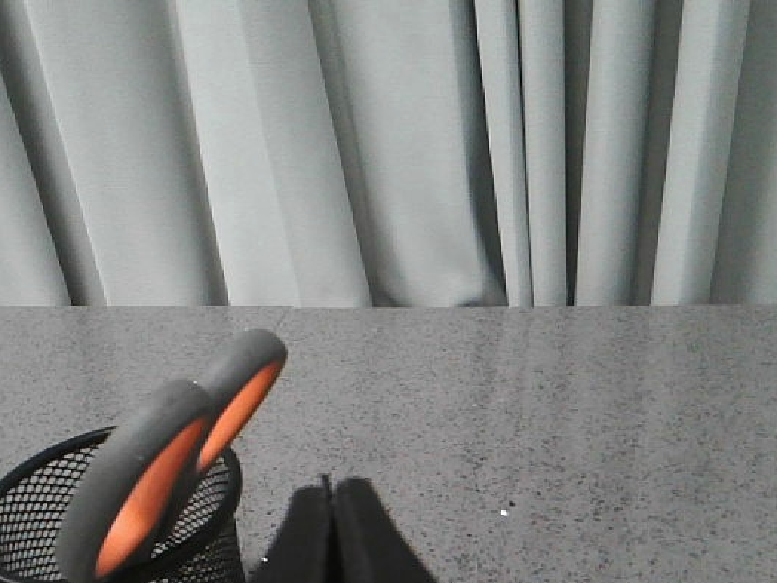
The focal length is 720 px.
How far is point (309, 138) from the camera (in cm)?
56.6
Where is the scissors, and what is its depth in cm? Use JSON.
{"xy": [146, 470], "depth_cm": 15.8}
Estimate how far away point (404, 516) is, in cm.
36.6
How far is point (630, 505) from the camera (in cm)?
35.9
